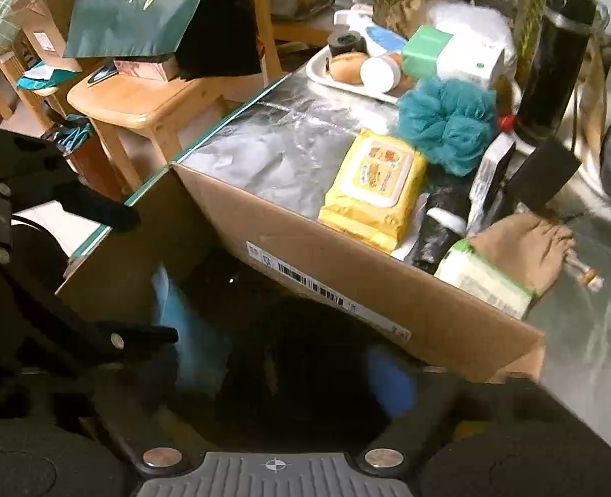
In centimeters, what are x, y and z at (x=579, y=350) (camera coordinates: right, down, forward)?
(28.5, 10.1, 30.4)

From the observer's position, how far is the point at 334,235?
0.21 meters

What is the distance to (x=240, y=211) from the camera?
0.26 m

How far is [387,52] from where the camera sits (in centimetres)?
51.6

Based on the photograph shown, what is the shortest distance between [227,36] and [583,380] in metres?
0.85

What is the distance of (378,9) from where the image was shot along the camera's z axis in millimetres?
580

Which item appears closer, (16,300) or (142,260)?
(16,300)

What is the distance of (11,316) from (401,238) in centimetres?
35.2

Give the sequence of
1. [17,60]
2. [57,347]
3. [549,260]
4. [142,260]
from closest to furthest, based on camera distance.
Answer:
[57,347], [142,260], [549,260], [17,60]

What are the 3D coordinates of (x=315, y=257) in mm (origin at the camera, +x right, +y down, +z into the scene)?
(6, 6, 241)

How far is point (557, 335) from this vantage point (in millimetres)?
318

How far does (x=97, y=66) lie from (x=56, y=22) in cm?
18.8

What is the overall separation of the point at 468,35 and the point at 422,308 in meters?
0.47

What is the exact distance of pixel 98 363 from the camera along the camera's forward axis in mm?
137

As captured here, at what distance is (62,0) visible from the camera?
0.68m

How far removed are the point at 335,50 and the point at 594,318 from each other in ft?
1.77

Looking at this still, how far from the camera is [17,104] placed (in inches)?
73.02

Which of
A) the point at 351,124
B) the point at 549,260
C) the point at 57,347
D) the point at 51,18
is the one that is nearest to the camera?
the point at 57,347

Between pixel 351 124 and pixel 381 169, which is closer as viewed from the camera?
pixel 381 169

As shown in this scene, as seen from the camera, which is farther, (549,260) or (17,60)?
(17,60)

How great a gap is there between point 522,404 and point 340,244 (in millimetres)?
153

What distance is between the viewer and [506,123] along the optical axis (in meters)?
0.47

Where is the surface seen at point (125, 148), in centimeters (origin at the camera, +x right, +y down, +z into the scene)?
(-56.2, -32.1, 106.4)
